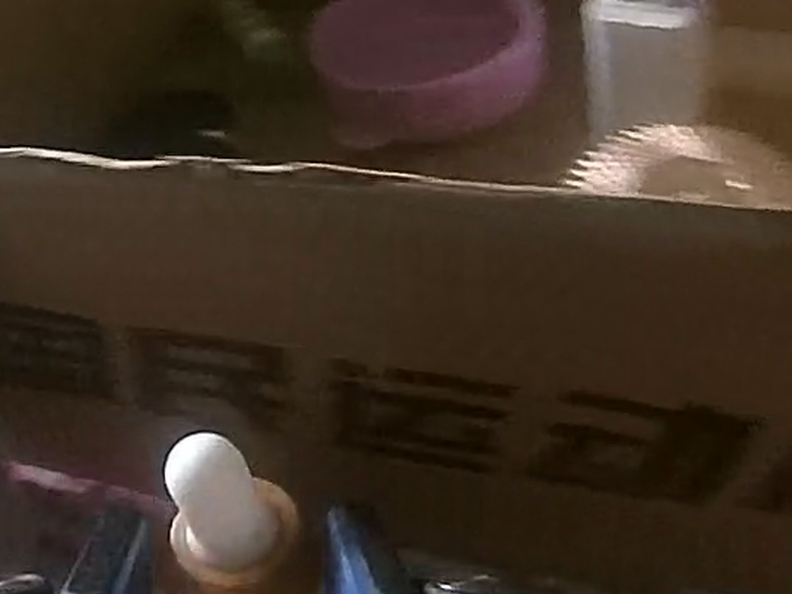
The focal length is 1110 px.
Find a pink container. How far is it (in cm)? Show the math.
Pixel: (425, 49)
Edge pixels: (314, 65), (546, 41)
Size in pixels = sqrt((546 - 314)^2 + (65 - 41)^2) = 233 px
True size ≈ 6.9 cm
Depth = focal length * true size / size in pixels = 1110 * 6.9 / 233 = 32.9 cm
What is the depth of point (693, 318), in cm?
14.3
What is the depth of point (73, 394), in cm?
22.8
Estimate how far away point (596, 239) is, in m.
0.140
